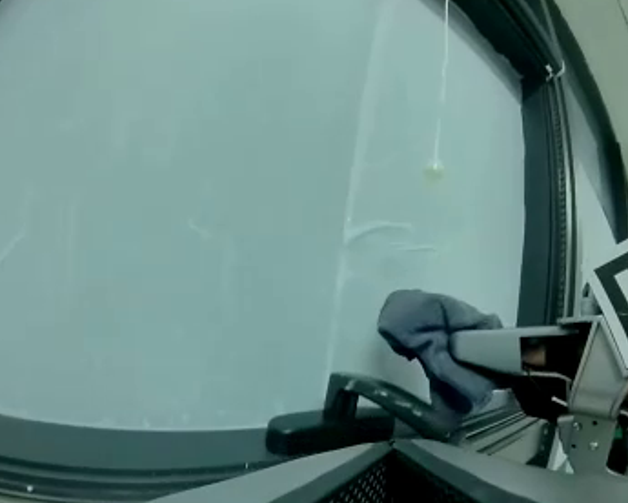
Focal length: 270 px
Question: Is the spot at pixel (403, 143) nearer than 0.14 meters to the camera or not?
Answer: no

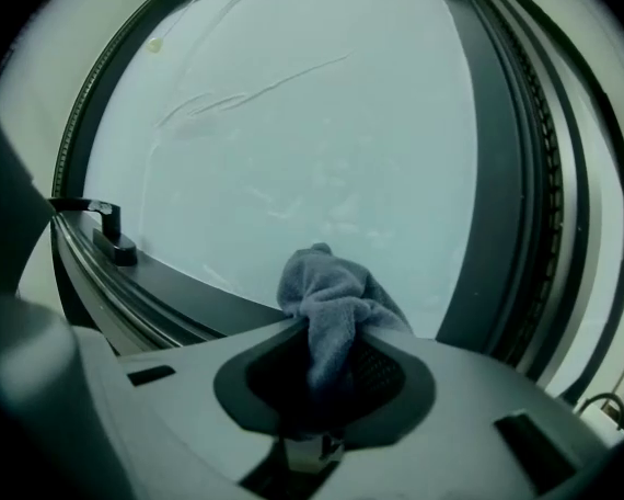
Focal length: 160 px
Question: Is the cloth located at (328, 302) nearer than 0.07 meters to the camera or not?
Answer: no

